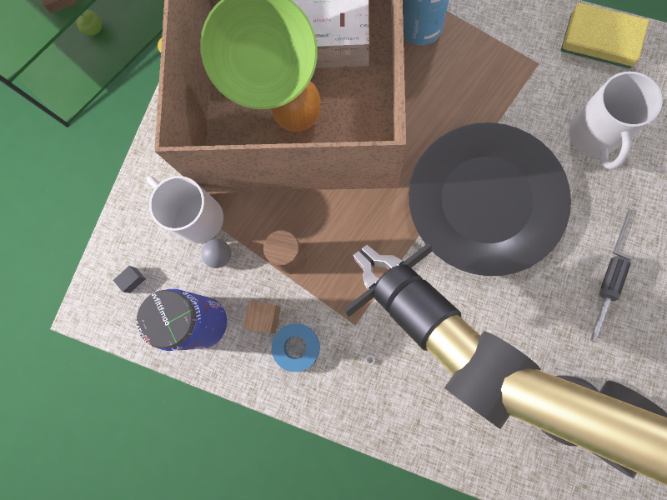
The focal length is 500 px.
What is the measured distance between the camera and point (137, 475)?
1.54 m

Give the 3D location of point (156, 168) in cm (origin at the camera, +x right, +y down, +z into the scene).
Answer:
(-27.6, -12.7, 78.3)

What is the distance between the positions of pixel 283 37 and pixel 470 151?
31.4 cm

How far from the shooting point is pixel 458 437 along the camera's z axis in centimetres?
68.2

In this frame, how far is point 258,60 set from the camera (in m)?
0.70

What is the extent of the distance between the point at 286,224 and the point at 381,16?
1.202ft

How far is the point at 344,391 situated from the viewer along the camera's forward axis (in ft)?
2.31

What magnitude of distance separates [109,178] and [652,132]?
5.190 feet

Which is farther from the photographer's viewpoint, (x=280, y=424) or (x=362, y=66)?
(x=280, y=424)

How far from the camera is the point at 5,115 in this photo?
179.5cm

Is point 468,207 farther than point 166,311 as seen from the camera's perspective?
Yes

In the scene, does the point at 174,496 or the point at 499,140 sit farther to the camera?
the point at 174,496

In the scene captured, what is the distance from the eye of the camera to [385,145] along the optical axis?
584 mm

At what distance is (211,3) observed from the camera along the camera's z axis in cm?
81.4

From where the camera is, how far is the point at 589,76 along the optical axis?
758mm

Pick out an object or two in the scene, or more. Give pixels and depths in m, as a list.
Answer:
- block (129, 279): 0.730 m
- cylinder (285, 252): 0.652 m
- hex key (620, 237): 0.709 m
- plate (489, 199): 0.732 m

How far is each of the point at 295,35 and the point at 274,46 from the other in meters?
0.03

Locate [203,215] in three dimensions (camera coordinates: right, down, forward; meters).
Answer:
(-0.175, -0.047, 0.680)
